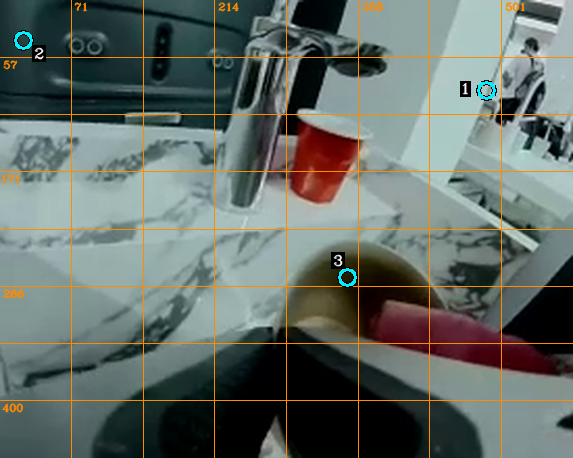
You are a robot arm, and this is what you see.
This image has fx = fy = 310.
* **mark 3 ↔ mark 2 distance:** 48.5 centimeters
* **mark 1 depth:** 50.9 centimeters
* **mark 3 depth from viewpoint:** 16.4 centimeters
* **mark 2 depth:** 29.4 centimeters
